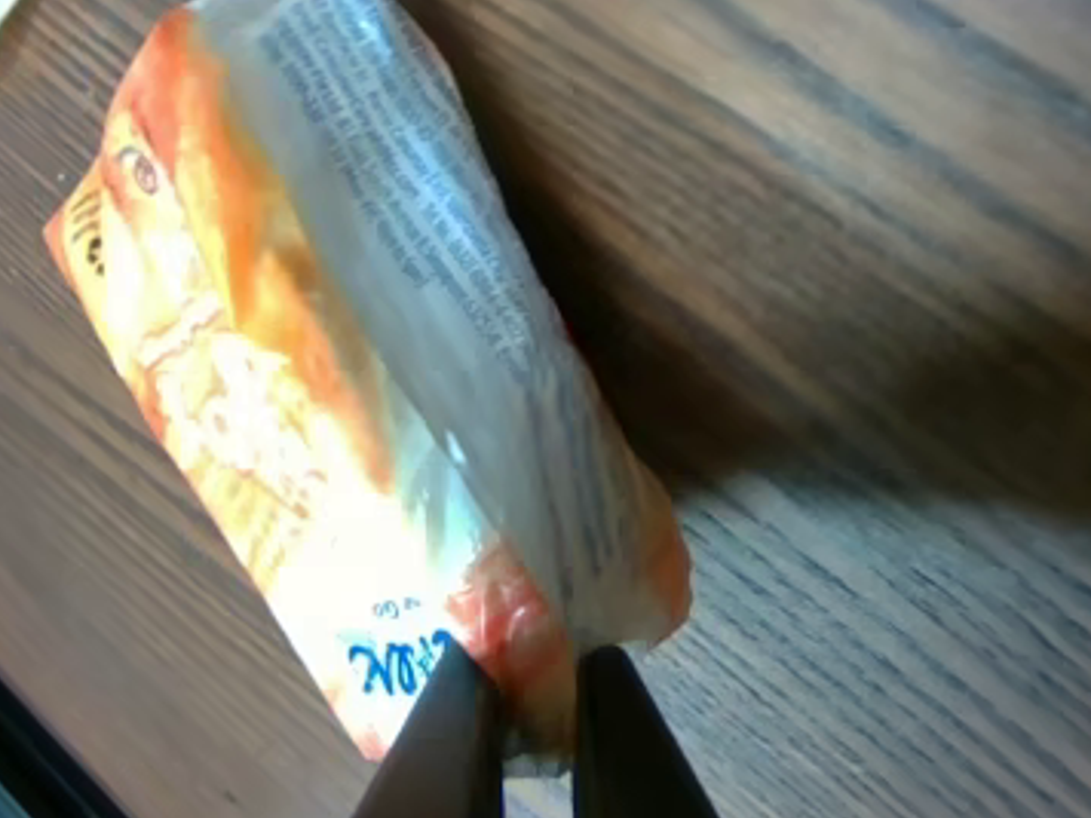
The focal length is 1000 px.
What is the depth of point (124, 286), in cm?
10.1
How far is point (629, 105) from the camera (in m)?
0.09
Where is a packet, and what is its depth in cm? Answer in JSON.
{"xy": [289, 255], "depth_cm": 8.6}
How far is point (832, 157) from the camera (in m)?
0.08
